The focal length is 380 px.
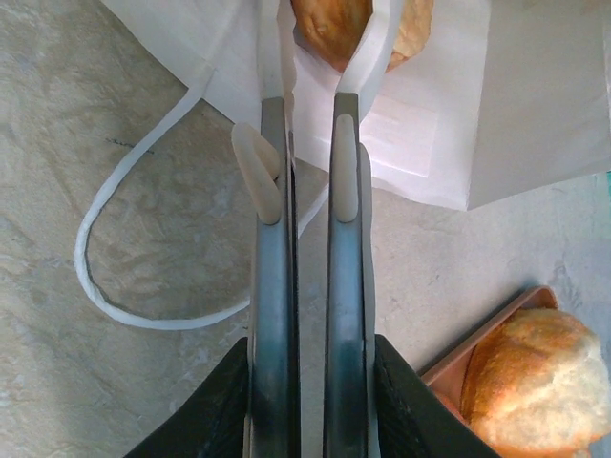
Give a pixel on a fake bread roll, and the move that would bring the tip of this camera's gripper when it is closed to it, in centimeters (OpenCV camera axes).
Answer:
[329, 23], offset (0.8, -10.9, 4.4)

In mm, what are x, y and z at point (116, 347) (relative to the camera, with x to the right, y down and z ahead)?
(-66, 42, 129)

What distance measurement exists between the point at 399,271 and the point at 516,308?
12.5 centimetres

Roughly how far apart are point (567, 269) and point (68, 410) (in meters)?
0.44

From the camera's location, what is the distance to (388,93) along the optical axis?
7.66 inches

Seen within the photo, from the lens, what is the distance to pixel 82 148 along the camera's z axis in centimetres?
12.4

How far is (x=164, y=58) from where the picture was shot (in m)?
0.14

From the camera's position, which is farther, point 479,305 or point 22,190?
point 479,305

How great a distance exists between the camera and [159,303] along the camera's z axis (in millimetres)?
138

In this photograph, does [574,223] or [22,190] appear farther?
[574,223]

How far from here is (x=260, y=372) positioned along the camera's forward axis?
7.1 centimetres

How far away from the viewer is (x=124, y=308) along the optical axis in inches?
5.15

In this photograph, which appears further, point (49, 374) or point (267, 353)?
point (49, 374)

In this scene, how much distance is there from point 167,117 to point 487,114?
16.2 centimetres

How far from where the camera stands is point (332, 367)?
7.5 centimetres

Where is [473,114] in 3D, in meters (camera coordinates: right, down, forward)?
(0.092, -0.061, 0.204)

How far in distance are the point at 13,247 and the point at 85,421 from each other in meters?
0.06

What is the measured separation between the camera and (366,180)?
9.3 centimetres
